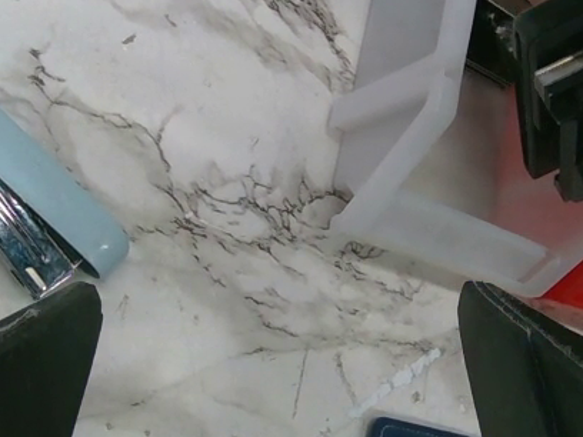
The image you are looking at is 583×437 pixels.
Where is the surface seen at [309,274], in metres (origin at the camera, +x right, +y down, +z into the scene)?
(0.008, 0.025, 0.273)

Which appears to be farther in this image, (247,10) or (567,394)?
(247,10)

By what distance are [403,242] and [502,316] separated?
142mm

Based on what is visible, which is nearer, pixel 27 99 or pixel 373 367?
pixel 27 99

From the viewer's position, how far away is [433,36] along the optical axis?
0.752ft

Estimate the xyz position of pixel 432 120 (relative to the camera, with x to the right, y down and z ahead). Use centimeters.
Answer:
(5.0, -3.4, 21.7)

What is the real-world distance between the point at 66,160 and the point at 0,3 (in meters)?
0.060

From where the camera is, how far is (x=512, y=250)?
10.85 inches

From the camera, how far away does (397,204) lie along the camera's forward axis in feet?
0.803

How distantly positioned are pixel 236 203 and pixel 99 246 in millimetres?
70

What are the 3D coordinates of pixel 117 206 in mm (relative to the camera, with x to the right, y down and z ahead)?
(-66, -5, 237)

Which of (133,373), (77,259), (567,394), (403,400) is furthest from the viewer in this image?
(403,400)

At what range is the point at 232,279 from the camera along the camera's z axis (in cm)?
25.6

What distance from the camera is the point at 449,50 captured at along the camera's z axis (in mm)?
219

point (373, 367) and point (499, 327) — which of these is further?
point (373, 367)

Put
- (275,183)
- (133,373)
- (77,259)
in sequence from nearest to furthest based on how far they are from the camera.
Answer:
(77,259), (133,373), (275,183)

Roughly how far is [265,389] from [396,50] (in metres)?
0.152

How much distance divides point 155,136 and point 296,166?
6.4 centimetres

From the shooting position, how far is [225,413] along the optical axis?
249 millimetres

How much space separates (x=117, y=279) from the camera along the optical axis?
234 mm

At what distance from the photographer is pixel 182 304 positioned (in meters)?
0.245

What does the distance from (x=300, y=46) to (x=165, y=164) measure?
0.087m

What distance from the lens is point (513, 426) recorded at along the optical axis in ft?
0.364
